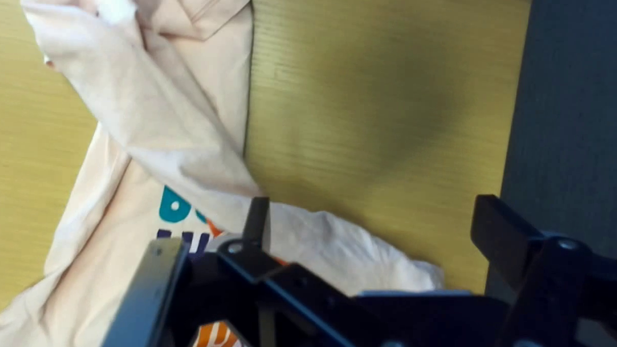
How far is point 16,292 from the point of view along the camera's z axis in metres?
0.28

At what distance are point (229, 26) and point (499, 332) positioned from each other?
283 millimetres

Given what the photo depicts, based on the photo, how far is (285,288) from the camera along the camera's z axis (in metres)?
0.09

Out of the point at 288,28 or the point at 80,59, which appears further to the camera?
the point at 288,28

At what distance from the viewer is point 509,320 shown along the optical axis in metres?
0.08

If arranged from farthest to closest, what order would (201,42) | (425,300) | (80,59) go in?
(201,42)
(80,59)
(425,300)

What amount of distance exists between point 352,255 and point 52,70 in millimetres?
264

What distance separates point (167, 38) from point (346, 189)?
0.599 ft

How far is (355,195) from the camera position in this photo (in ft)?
0.97

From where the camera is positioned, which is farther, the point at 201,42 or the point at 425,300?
the point at 201,42

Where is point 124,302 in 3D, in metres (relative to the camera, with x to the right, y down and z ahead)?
(-0.045, 0.031, 0.091)

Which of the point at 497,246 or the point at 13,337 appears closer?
the point at 497,246

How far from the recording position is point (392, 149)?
0.30 meters

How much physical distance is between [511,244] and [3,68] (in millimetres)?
349

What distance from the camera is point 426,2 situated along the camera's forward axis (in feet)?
0.99

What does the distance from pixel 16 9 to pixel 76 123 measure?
96 millimetres

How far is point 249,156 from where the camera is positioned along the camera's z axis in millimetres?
292

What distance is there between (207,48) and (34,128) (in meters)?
0.14

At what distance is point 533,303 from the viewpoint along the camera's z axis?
0.08 metres

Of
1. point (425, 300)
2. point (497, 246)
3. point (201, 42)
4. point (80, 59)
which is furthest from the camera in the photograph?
point (201, 42)

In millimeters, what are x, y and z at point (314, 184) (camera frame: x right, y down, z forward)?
(5, 8, 295)

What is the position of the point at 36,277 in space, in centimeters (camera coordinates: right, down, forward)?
(-20.1, 7.7, 27.6)

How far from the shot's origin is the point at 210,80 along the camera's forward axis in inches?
11.30
